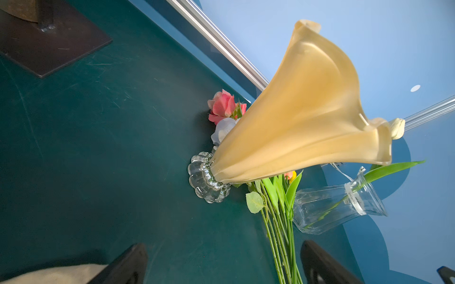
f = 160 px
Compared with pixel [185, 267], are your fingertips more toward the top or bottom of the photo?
The fingertips are closer to the top edge than pixel [185, 267].
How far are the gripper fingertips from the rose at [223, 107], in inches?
About 10.4 in from the rose at [223, 107].
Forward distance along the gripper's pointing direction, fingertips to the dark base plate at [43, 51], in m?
That'd be 0.157 m.
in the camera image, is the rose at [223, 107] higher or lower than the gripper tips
In the camera image, the rose at [223, 107] appears higher than the gripper tips.
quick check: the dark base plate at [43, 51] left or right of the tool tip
Should be left.
